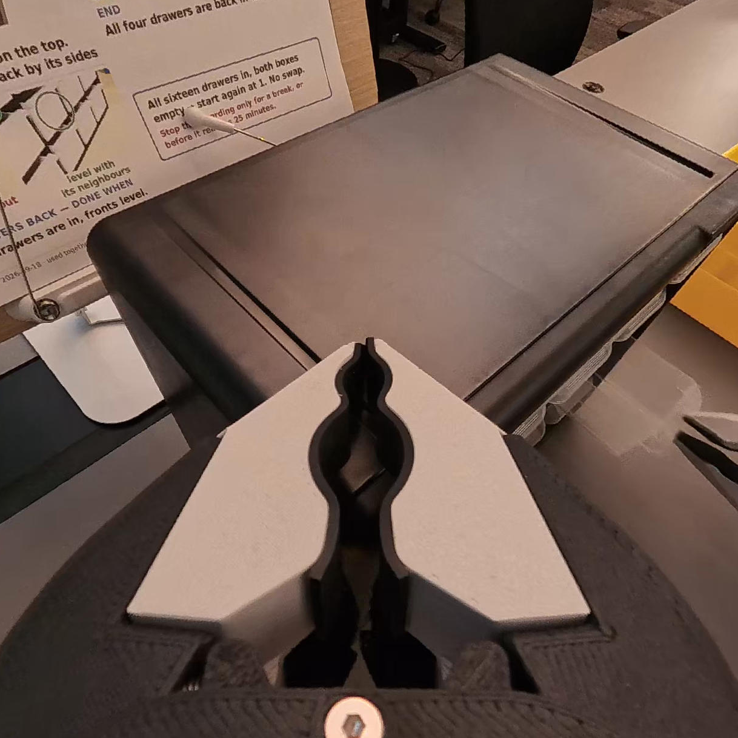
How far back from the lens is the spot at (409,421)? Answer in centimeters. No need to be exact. Looks like 10 cm.
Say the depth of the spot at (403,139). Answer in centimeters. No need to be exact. Roughly 23 cm from the viewpoint.
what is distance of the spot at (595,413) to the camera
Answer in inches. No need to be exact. It's roughly 16 in from the lens.
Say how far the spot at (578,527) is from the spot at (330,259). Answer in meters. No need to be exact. About 0.13 m.
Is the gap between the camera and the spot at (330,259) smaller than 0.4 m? yes
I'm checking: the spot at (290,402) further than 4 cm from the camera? yes
